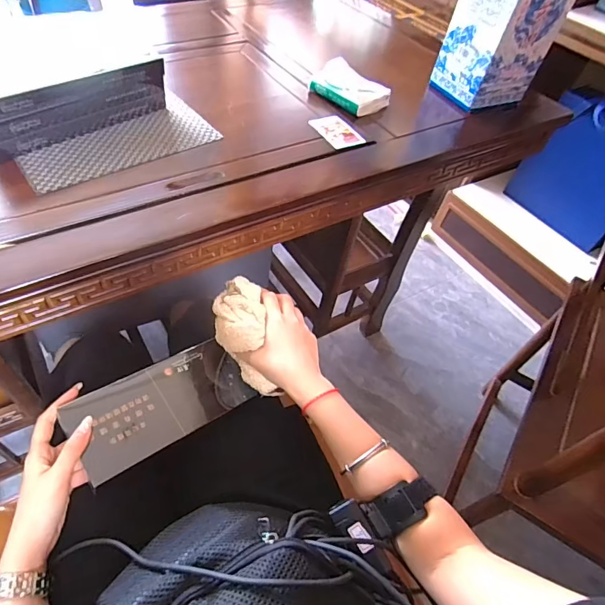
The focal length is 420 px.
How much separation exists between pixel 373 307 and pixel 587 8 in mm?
978

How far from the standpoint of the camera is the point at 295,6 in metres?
2.09

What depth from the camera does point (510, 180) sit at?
158.3 centimetres

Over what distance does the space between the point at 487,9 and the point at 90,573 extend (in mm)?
984

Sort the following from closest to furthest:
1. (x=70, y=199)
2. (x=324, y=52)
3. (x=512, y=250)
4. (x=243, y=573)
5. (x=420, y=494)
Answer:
(x=243, y=573), (x=420, y=494), (x=70, y=199), (x=512, y=250), (x=324, y=52)

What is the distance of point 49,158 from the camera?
55.9 centimetres

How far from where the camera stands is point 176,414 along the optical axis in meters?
0.47

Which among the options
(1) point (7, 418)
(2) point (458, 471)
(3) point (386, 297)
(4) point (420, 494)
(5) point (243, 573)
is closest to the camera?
(5) point (243, 573)

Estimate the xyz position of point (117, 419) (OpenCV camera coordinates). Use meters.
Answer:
(-0.202, 0.127, 0.435)

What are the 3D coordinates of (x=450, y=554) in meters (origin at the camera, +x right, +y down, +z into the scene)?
(0.125, 0.219, 0.377)

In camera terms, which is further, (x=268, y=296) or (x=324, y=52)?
(x=324, y=52)

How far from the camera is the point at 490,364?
1.36 m

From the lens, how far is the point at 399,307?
1455 millimetres

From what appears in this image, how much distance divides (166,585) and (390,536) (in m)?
0.21

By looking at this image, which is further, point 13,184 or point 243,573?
point 13,184

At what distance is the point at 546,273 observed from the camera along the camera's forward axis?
4.497 feet

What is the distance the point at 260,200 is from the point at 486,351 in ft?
3.50

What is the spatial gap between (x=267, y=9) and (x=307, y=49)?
0.29 metres

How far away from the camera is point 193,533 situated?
0.39 metres

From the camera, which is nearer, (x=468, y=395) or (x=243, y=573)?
(x=243, y=573)

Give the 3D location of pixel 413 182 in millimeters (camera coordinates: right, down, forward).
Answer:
(183, -203, 749)

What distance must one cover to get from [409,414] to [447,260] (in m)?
0.69

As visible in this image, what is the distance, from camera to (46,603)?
1.127 feet
